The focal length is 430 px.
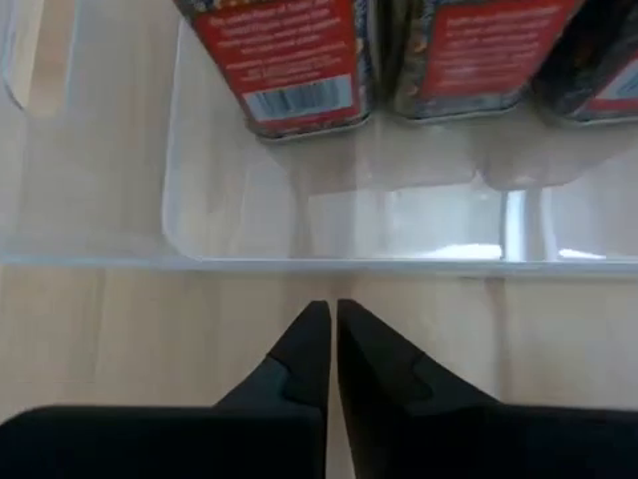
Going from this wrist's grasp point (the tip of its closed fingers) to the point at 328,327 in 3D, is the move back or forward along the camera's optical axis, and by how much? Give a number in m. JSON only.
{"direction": "back", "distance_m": 0.021}

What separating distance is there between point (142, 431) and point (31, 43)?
21.8 centimetres

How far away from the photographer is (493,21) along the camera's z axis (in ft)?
0.314

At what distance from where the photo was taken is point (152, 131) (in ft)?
0.554

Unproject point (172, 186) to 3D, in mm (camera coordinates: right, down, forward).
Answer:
(-57, -20, 163)

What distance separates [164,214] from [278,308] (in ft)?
0.188

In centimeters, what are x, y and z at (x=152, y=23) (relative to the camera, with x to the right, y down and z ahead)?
(-7.1, -9.2, 17.9)

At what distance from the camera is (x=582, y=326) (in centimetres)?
13.5

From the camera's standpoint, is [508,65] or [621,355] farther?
[621,355]

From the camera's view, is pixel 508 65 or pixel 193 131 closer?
pixel 508 65

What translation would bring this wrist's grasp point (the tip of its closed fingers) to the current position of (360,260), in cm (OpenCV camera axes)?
(1.1, -1.2, 3.8)

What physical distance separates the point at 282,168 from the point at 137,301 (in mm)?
73

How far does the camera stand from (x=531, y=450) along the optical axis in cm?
3.8

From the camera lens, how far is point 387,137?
0.155 meters

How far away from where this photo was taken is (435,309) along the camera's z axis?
5.58 inches

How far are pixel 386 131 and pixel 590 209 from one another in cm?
7.0

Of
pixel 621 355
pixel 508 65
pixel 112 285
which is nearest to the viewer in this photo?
pixel 508 65

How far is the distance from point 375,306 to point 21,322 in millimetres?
137

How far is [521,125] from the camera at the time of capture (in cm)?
14.9

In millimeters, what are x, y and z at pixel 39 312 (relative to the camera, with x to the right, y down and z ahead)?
(-110, 28, 161)

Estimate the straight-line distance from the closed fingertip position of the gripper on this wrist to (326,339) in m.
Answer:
0.028

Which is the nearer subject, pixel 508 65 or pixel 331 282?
pixel 508 65

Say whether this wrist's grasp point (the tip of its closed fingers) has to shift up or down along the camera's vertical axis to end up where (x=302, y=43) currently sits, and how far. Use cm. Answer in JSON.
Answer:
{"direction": "up", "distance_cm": 6.3}

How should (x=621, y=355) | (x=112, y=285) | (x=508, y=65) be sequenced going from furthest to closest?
(x=112, y=285) > (x=621, y=355) > (x=508, y=65)

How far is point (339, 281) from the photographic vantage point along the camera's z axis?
147 millimetres

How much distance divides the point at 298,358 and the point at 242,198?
0.315ft

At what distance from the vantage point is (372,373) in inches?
2.73
